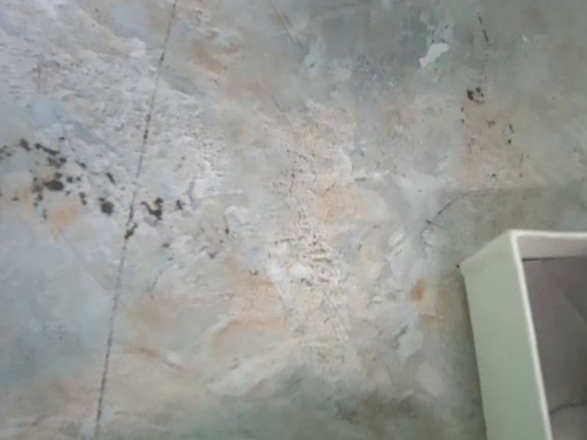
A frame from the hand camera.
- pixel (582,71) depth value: 14 centimetres
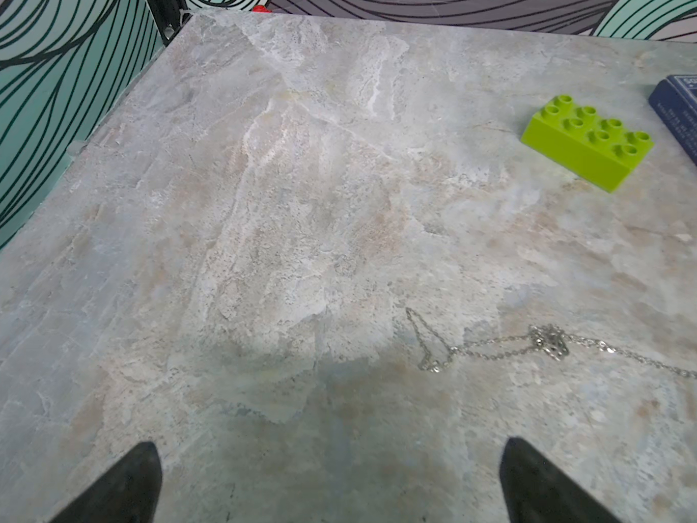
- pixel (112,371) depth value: 16 centimetres
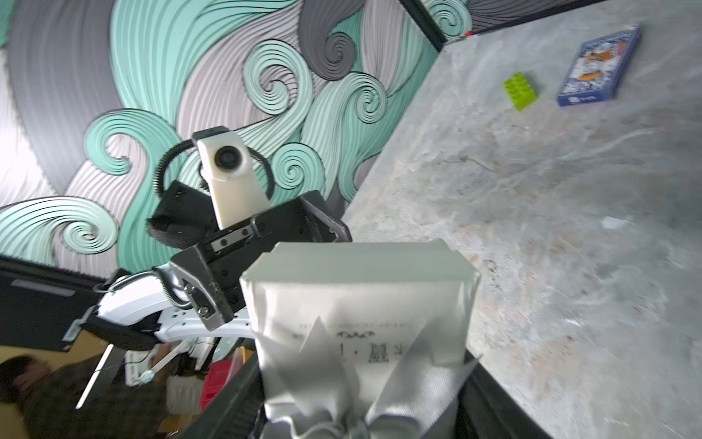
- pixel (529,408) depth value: 26 centimetres
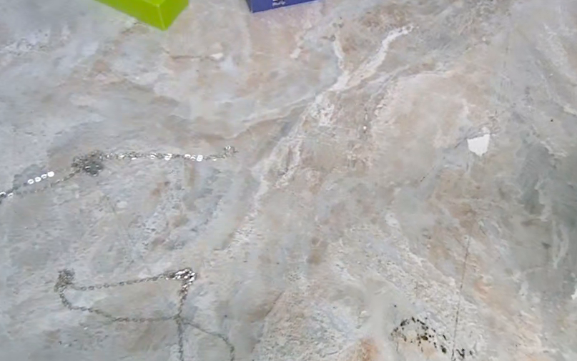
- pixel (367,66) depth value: 35 centimetres
